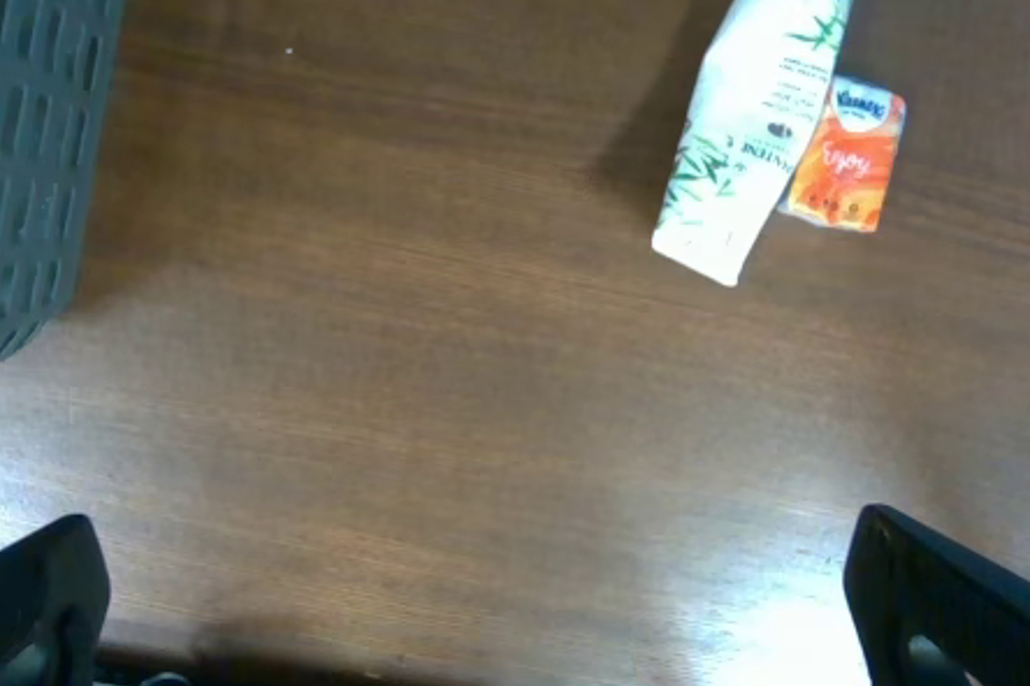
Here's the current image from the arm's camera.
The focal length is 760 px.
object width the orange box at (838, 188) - 5 cm
